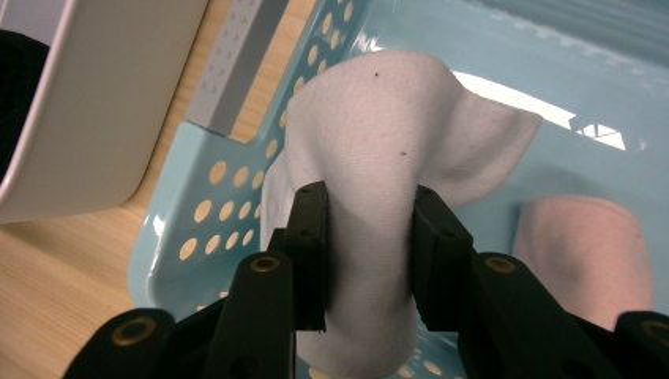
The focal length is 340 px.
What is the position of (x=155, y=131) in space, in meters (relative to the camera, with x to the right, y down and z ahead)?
(-0.103, -0.033, 0.197)

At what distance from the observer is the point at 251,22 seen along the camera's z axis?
0.108 meters

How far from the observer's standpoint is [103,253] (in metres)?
0.211

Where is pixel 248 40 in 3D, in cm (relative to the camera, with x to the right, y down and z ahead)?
(-2.7, -4.7, 10.9)

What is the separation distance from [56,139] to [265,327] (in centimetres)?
14.0

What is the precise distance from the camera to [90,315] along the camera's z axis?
0.695 feet

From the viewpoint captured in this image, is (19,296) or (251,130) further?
(19,296)

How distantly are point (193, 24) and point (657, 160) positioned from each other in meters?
0.246

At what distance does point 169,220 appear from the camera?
4.39 inches

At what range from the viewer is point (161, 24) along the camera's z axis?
0.170m

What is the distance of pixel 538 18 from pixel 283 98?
0.435ft

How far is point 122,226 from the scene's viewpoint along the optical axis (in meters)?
0.209

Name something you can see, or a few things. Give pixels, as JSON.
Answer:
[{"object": "white sock", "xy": [379, 158]}]

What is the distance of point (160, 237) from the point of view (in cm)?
11.2

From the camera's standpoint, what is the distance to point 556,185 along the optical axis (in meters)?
0.166

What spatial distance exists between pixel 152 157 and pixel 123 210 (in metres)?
0.038

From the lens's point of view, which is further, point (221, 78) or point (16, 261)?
point (16, 261)

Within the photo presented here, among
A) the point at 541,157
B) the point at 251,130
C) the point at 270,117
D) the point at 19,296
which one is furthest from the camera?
the point at 19,296
